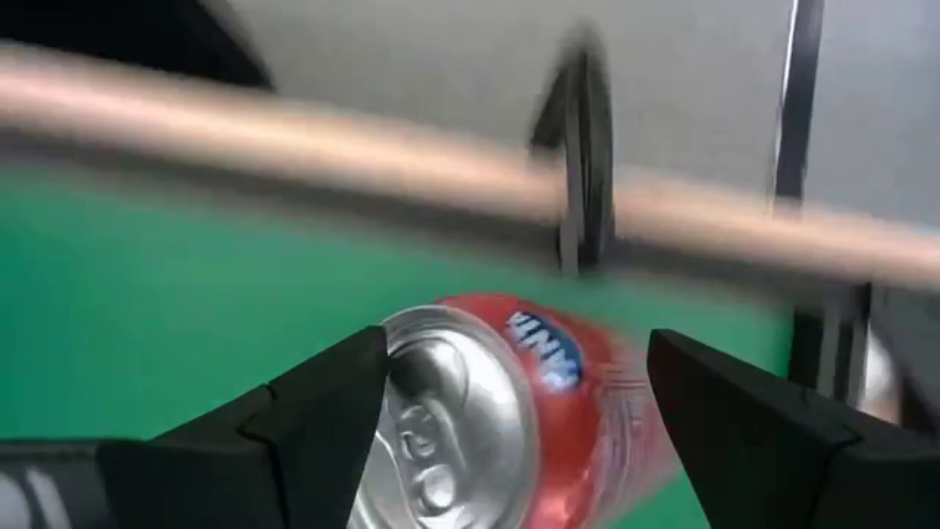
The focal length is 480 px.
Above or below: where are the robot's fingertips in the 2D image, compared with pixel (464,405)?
Above

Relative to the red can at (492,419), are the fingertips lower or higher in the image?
Higher

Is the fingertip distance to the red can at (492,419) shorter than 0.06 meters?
Yes

